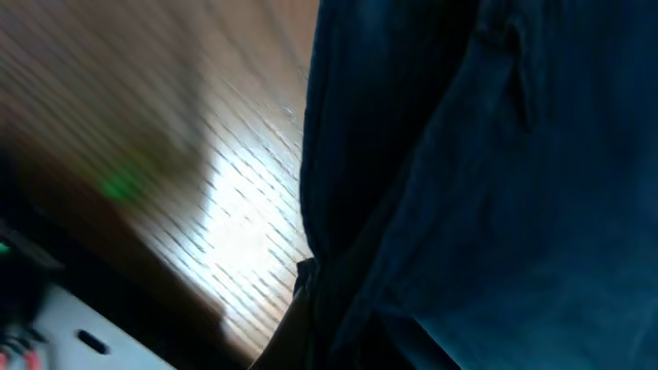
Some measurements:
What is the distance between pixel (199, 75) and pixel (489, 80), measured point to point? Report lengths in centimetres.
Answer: 11.8 centimeters
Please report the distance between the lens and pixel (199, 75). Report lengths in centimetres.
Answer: 13.9 centimeters
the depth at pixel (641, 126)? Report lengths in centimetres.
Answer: 13.6 centimeters
